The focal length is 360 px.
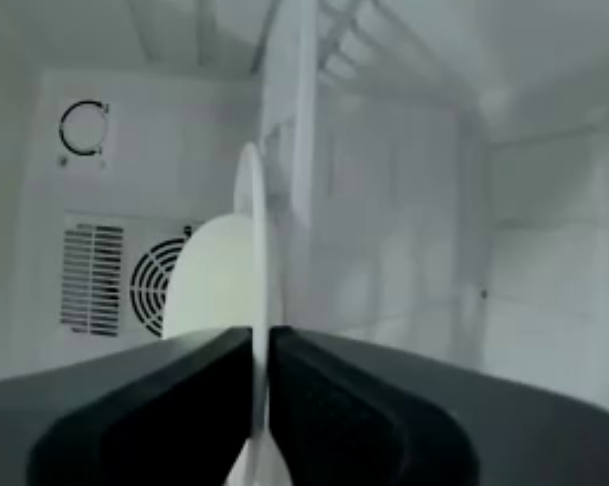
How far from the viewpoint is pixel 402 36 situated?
0.615 feet

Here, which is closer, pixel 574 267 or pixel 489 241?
pixel 574 267

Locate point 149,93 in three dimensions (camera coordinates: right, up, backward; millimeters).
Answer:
(-123, 117, -249)

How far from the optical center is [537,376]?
0.277 meters

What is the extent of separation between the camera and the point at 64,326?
252 mm

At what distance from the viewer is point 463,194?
0.316 meters

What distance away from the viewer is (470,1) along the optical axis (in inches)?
5.85

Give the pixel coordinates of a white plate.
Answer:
(213, 284)

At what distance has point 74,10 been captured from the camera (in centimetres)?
14.6

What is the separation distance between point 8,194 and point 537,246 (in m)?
0.417

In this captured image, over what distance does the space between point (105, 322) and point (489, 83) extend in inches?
13.81

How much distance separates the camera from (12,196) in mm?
221

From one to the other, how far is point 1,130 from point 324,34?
0.778ft

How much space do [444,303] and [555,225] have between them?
0.115 metres

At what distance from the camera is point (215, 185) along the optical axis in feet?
0.894

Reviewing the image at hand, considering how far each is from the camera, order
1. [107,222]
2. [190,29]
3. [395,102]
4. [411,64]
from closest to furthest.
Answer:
[190,29] < [411,64] < [107,222] < [395,102]

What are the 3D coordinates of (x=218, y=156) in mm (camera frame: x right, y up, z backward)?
(-68, 67, -271)

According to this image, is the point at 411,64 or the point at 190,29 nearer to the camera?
the point at 190,29
